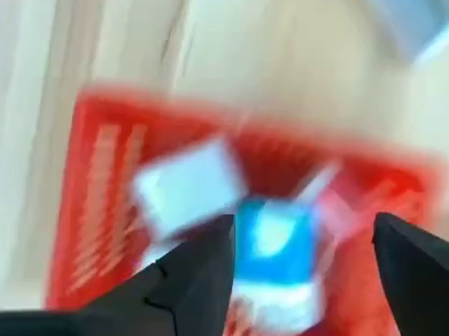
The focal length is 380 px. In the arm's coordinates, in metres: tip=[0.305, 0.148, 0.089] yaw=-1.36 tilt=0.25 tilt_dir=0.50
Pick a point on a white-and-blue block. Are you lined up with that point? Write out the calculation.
White-and-blue block: at (277, 247)
Going straight down, the gripper lands at: (310, 192)
Offset right in the picture ≈ -0.013 m
Offset up in the picture ≈ -0.019 m
Picture right, in the arm's axes = (cos(yaw), sin(yaw)) = (cos(-1.36), sin(-1.36)) = (0.209, -0.978)
Picture up, in the arm's axes = (-sin(yaw), cos(yaw)) = (0.978, 0.209)
Move = offset right × picture right + offset up × picture up = -0.013 × (0.209, -0.978) + (-0.019) × (0.978, 0.209) = (-0.021, 0.009) m
Goal = tip + move = (0.305, 0.148) + (-0.021, 0.009) = (0.284, 0.157) m
Distance to move = √((-0.021)² + 0.009²) = 0.023 m
Lined up (within 0.02 m)? 0.023 ≥ 0.02, so no
